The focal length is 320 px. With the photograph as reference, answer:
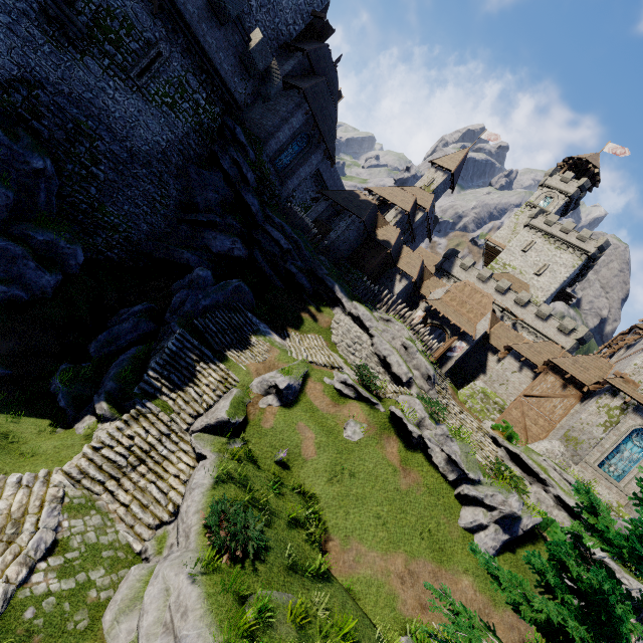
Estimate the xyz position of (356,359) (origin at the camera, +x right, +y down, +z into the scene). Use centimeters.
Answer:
(275, 299, 2550)

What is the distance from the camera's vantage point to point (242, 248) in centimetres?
2417

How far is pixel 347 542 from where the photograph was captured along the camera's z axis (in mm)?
12516

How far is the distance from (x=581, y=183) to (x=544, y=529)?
59.1 m

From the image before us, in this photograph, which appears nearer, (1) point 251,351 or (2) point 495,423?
(1) point 251,351

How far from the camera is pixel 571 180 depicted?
179 feet

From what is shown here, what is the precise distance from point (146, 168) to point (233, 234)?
663 cm

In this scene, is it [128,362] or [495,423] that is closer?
[128,362]

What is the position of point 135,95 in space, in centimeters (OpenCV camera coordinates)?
(-1045, -1265, 1803)

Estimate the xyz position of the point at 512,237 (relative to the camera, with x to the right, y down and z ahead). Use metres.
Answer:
(32.97, -14.45, 55.38)

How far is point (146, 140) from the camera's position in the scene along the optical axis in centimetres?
1966

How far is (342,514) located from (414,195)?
38.3 metres

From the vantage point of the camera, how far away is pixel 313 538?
11.8m

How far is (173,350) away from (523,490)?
19.7 m

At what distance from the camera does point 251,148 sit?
22984mm

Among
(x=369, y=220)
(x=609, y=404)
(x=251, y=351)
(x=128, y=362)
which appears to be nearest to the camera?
(x=128, y=362)

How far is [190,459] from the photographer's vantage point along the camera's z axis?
12727mm

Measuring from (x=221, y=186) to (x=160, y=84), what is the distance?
644 centimetres

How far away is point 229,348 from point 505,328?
1152 inches

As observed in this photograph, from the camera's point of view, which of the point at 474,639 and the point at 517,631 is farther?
the point at 517,631

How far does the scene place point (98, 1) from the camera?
590 inches

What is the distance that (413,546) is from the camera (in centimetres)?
1328

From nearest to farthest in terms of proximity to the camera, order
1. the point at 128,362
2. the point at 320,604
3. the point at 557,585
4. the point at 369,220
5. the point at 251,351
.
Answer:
the point at 557,585 → the point at 320,604 → the point at 128,362 → the point at 251,351 → the point at 369,220
